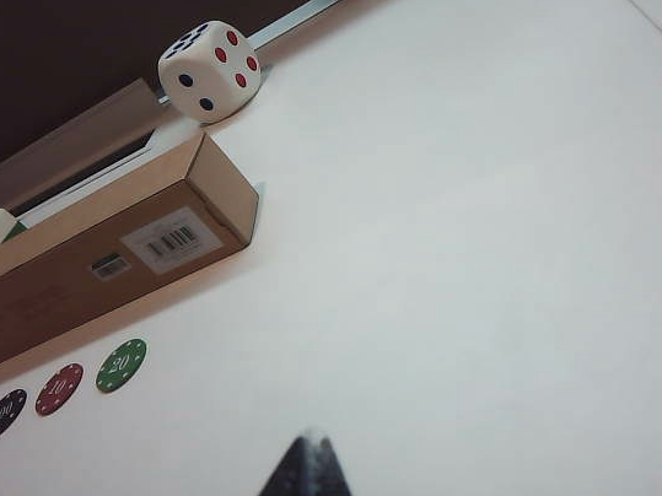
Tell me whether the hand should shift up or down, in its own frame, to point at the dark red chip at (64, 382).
To aim directly at the dark red chip at (64, 382), the end effector must shift, in its own frame, down.

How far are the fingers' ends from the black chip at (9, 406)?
The gap between the jaw tips and the black chip at (9, 406) is about 40.7 centimetres.

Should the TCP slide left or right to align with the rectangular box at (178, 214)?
To grasp the rectangular box at (178, 214), the jaws have to slide left.

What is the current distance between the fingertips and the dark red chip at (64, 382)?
Measured at the fingertips, my distance to the dark red chip at (64, 382) is 36.0 centimetres.

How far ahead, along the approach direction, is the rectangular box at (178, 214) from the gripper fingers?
The gripper's remaining advance to be level with the rectangular box at (178, 214) is 25.8 centimetres.

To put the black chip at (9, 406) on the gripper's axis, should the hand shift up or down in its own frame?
For pointing at the black chip at (9, 406), the required vertical shift in the gripper frame is down.

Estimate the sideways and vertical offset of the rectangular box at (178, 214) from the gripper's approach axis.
To center the rectangular box at (178, 214) on the tool axis, the gripper moves 12.1 centimetres to the left and 11.0 centimetres down.

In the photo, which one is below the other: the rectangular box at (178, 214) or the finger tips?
In the photo, the finger tips are below the rectangular box at (178, 214).

